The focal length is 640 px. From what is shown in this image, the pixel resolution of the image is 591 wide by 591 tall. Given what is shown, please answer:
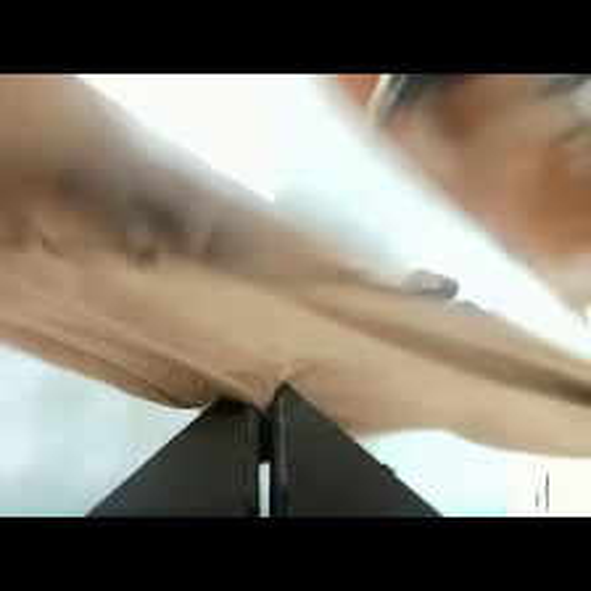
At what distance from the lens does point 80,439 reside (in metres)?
0.451

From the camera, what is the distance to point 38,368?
1.404 feet

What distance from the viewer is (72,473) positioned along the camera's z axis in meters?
0.445

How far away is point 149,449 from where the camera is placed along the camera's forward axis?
49.3 centimetres

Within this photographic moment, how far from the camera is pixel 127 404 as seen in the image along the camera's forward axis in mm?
481

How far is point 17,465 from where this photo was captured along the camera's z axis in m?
0.416

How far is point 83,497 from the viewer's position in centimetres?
45.0
